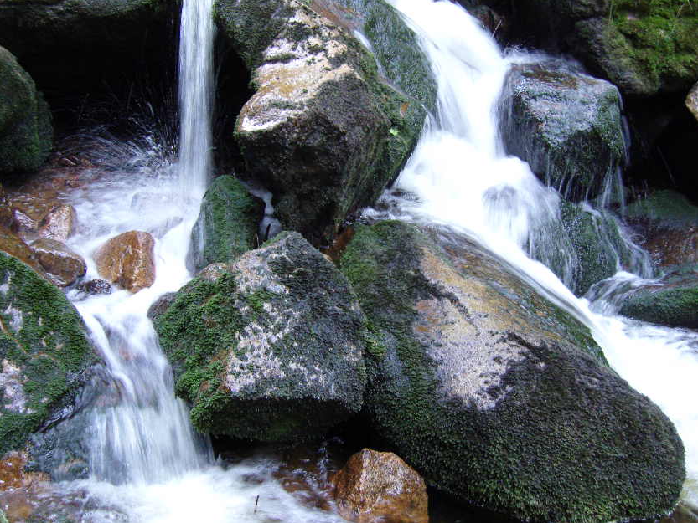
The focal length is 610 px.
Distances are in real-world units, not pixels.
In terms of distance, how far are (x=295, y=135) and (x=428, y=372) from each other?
1.66m

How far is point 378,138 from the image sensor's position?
435cm

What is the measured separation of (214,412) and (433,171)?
11.5 feet

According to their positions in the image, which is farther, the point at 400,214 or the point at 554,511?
the point at 400,214

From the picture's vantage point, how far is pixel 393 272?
384 cm

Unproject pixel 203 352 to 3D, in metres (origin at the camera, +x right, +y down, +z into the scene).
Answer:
(-0.74, 0.46, 3.12)

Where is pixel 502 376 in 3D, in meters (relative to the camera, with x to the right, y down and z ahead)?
(0.80, 0.60, 3.21)

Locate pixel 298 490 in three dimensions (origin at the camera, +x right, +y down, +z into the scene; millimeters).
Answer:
(-247, 1127, 3037)

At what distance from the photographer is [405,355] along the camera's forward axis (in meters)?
3.42

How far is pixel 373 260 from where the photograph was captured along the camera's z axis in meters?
3.96

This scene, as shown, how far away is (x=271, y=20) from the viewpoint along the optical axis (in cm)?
450

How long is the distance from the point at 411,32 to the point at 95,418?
15.7 feet

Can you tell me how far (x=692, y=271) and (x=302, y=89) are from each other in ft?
13.0

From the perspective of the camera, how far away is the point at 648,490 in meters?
3.06

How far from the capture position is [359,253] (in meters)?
4.07

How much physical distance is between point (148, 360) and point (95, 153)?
3.06 meters

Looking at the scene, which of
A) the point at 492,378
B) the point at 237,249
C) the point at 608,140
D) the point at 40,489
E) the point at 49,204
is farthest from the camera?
the point at 608,140

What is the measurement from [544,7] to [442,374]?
5.17 m

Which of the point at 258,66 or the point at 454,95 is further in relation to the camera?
the point at 454,95

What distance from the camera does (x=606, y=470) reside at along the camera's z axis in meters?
3.03

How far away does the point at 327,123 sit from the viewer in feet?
12.6

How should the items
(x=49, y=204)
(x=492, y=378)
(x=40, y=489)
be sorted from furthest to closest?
1. (x=49, y=204)
2. (x=492, y=378)
3. (x=40, y=489)

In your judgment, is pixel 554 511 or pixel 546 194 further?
pixel 546 194
